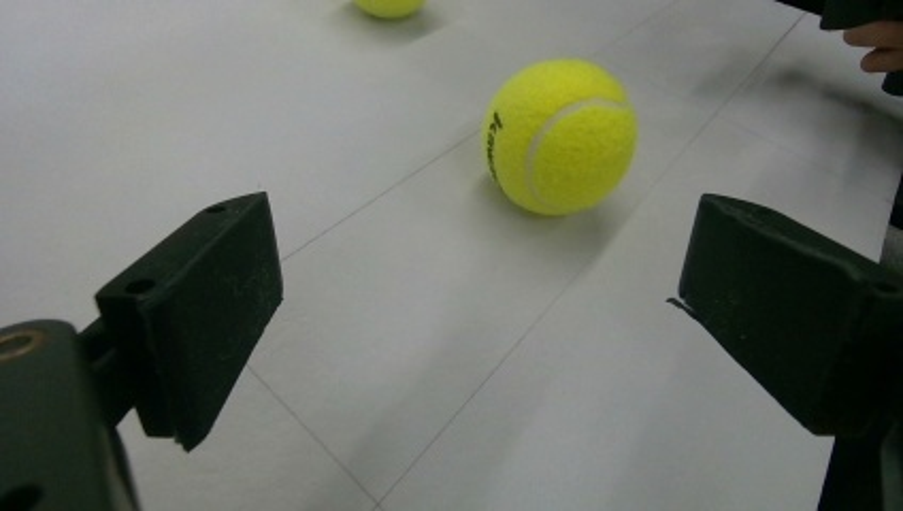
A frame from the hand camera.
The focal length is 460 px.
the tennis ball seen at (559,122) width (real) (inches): 2.4
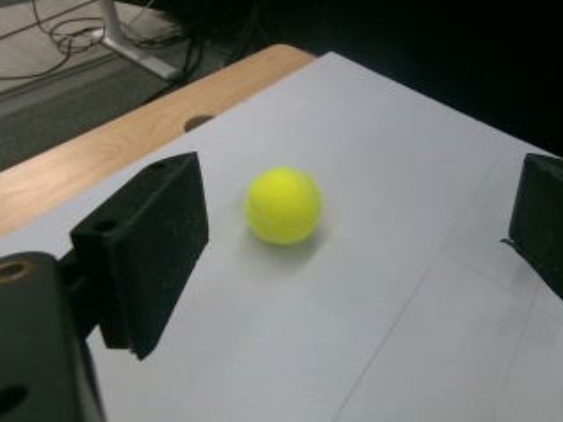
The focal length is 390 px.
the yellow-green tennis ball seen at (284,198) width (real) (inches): 2.4
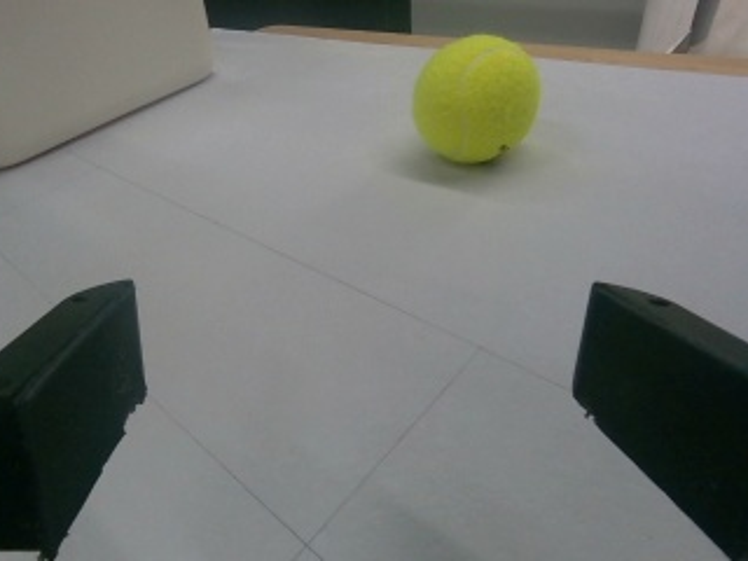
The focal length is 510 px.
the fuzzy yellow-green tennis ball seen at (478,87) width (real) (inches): 2.4
